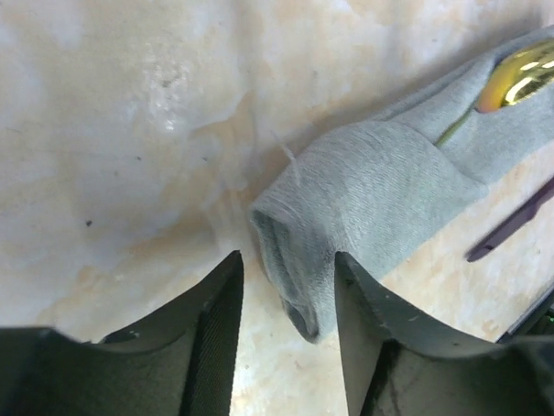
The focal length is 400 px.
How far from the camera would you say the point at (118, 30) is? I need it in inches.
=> about 4 in
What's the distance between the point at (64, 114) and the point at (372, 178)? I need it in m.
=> about 0.11 m
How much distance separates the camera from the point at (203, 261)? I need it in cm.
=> about 15 cm
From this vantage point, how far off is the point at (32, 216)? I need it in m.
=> about 0.11 m
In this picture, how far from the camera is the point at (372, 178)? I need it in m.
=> about 0.15 m
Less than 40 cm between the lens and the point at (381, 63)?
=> yes
